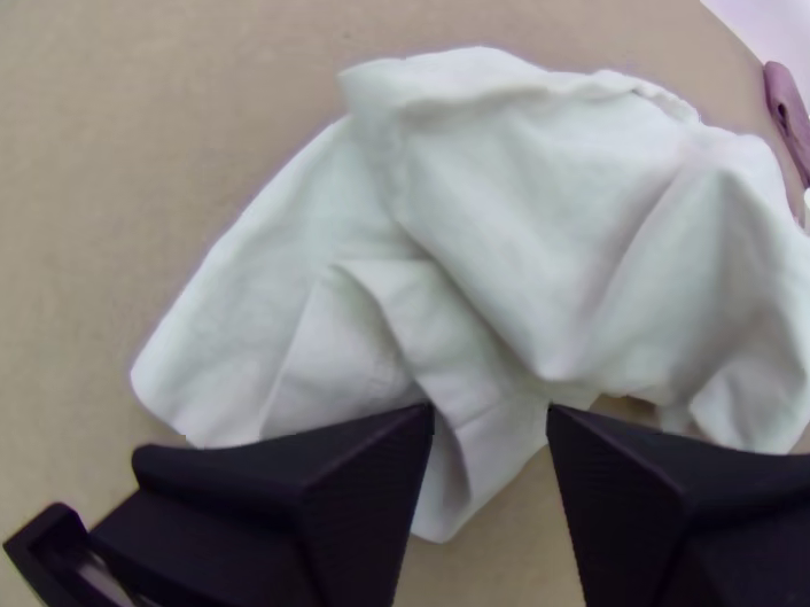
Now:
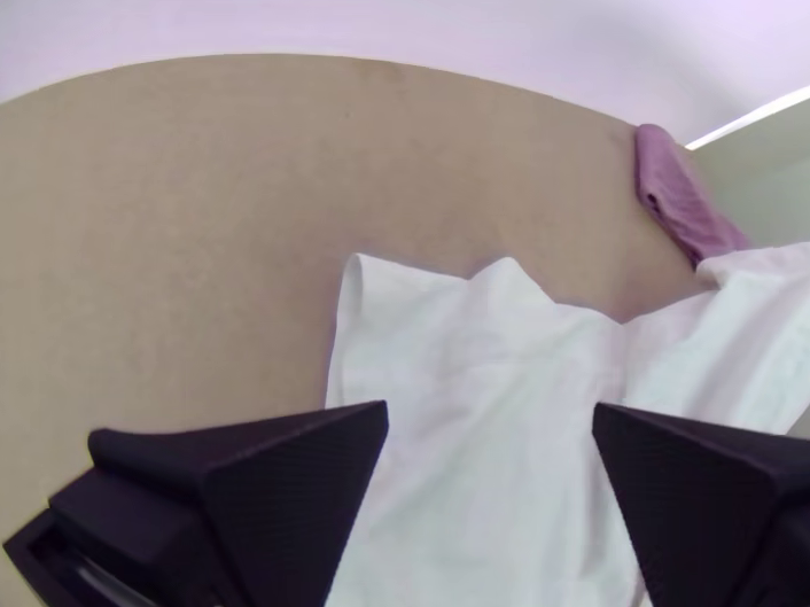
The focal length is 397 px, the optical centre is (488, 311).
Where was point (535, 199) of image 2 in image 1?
[703, 54]
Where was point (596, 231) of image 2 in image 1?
[744, 105]
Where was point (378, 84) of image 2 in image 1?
out of view
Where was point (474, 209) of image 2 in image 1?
[664, 30]
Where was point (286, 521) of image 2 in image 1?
on the gripper
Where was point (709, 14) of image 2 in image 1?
out of view
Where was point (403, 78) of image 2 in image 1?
out of view
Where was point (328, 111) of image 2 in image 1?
out of view
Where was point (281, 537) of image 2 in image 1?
on the gripper
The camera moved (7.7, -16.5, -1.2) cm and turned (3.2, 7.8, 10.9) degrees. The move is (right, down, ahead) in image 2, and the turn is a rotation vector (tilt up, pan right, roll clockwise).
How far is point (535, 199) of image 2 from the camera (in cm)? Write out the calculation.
In image 1: (703, 54)
Lens distortion: too large to triangulate
Estimated depth ≈ 32.7 cm
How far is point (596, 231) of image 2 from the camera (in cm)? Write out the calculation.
In image 1: (744, 105)
Lens distortion: too large to triangulate
Estimated depth ≈ 37.1 cm
